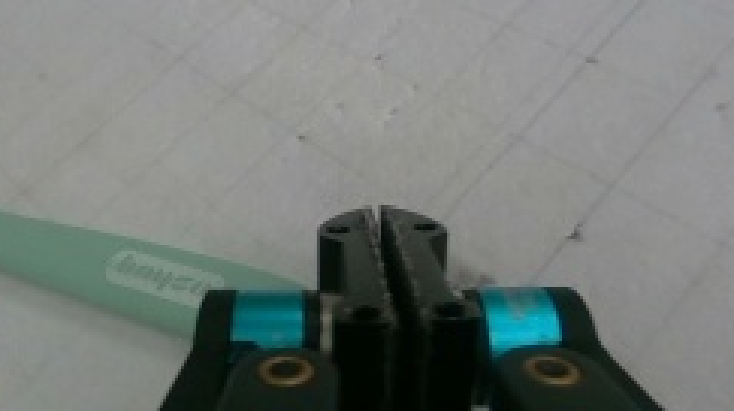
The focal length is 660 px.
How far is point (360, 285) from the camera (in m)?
0.08
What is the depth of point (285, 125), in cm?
14.1
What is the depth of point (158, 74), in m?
0.16
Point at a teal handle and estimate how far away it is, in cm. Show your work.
Location: (140, 279)
Opposite edges: (82, 301), (99, 233)
Span in the image = √((99 - 82)² + (301 - 233)²) = 70 px
Physical span ≈ 1.3 cm
Depth = focal length × physical span / span in the image = 660 × 1.3 / 70 = 12.3 cm
